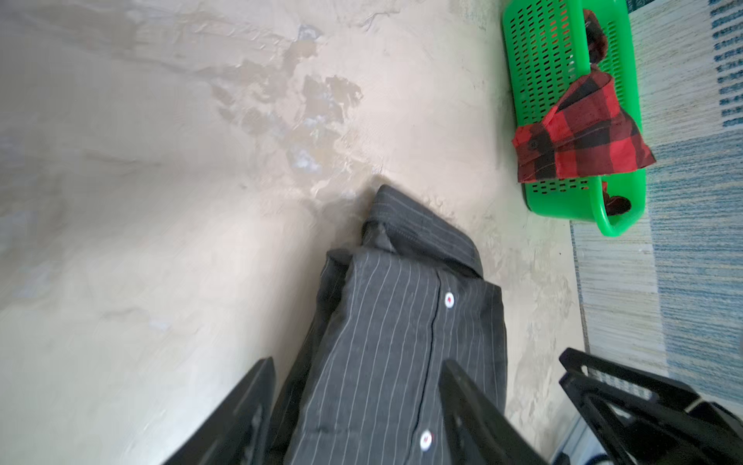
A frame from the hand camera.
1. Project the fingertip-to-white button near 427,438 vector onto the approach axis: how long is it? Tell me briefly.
Approximately 49 millimetres.
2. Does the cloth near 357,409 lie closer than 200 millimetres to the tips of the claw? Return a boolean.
True
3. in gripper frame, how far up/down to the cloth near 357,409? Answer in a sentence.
The gripper should go 87 millimetres down.
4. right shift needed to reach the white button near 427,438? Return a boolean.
True
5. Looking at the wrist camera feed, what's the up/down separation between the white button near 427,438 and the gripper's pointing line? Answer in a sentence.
It's 143 millimetres down.
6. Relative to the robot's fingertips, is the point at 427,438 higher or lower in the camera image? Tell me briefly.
The point at 427,438 is lower in the camera image.
